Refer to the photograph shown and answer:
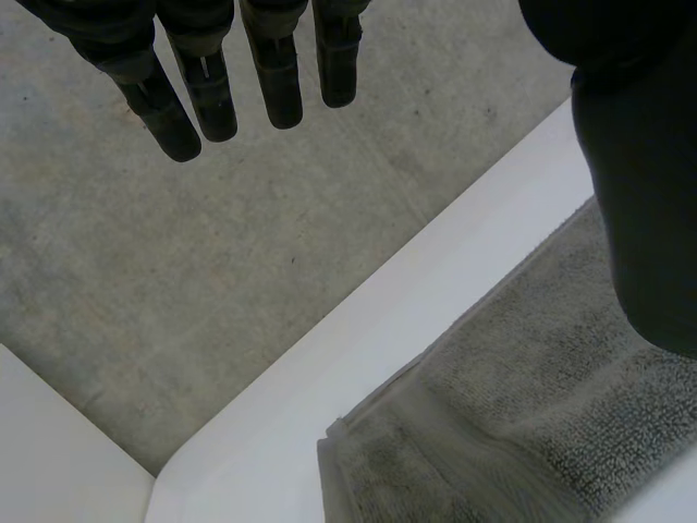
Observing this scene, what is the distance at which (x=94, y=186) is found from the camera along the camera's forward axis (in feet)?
1.871

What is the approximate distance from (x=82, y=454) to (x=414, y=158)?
0.620 metres

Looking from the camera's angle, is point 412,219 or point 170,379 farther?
point 412,219

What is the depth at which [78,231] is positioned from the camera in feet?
1.869

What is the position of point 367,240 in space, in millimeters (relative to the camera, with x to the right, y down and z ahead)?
(29, -40, 688)

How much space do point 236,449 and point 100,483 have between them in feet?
0.553

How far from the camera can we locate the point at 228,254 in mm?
628

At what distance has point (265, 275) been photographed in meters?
0.646

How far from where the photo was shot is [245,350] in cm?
64.6

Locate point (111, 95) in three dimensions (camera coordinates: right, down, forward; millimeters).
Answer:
(-318, -227, 567)

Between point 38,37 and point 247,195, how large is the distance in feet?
1.051

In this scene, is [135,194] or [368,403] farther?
[135,194]

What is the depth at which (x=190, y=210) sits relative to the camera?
1.992ft

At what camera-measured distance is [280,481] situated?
0.388 m

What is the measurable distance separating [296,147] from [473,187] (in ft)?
0.973

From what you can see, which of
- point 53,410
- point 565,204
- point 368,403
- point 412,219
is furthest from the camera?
point 412,219

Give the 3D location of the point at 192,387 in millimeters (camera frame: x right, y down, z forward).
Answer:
(-232, 180, 628)

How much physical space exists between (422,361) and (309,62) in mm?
481

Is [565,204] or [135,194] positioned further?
[135,194]

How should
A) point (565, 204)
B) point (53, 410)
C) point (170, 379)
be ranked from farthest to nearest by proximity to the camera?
point (170, 379) > point (53, 410) > point (565, 204)

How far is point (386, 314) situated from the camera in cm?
53.1

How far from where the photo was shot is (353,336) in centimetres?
54.1

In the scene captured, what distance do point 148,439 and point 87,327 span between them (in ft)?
0.605
